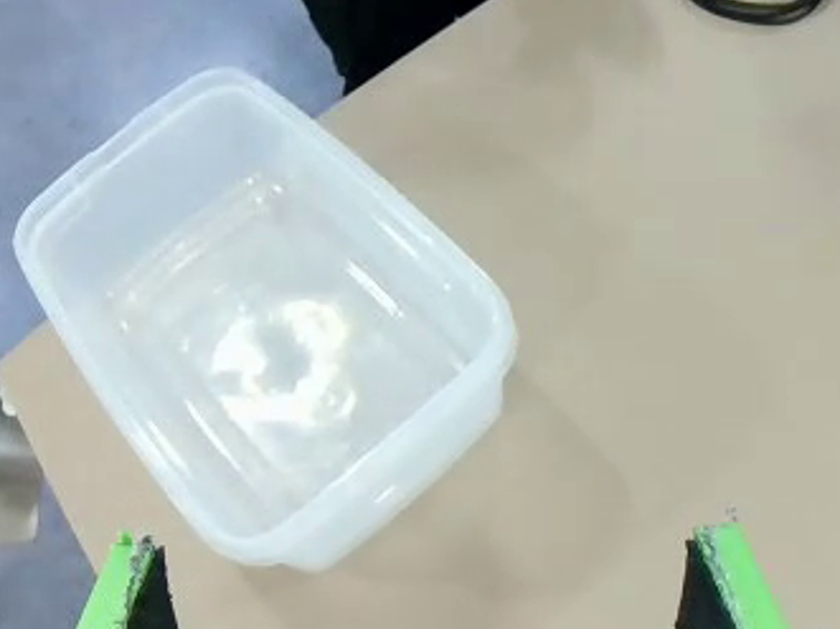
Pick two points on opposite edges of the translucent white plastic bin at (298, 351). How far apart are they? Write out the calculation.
Real size ≈ 21.3 cm
Edge pixels: (124, 432), (405, 199)
Apparent size = sqrt((405 - 124)^2 + (432 - 199)^2) = 365 px
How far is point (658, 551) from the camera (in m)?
0.523
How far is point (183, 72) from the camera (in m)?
2.227
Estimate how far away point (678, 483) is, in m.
0.542
